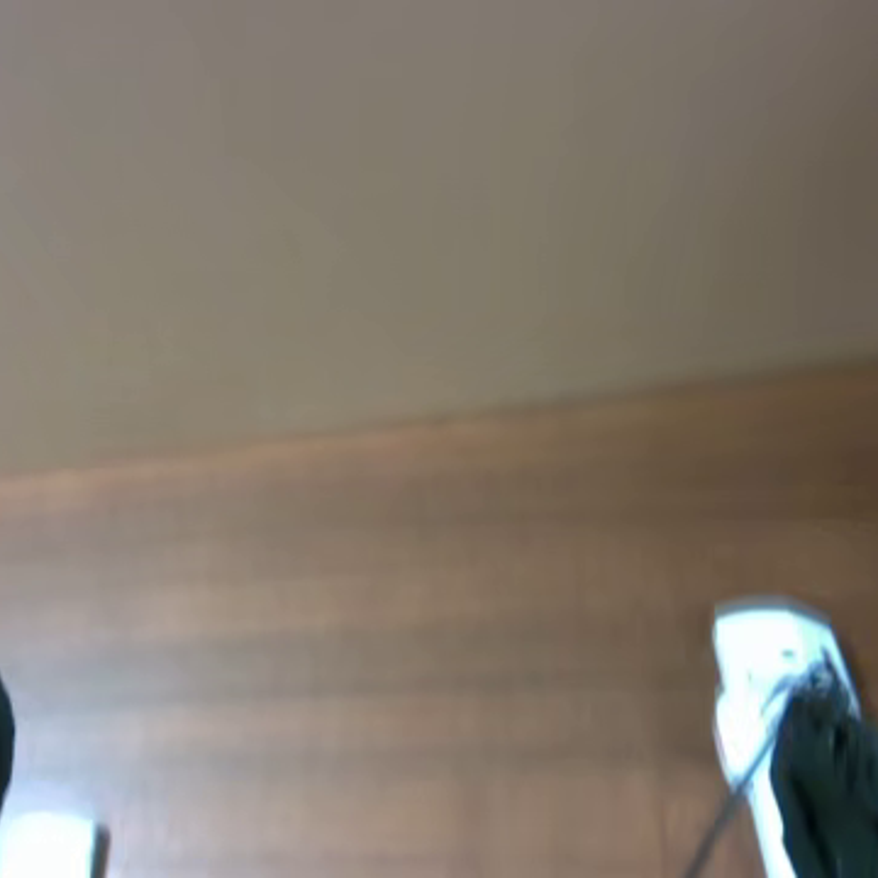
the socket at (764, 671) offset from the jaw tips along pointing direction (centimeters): 28.2
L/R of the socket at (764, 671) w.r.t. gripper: right
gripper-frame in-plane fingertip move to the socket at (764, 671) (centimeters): right 20.8 and down 23.6
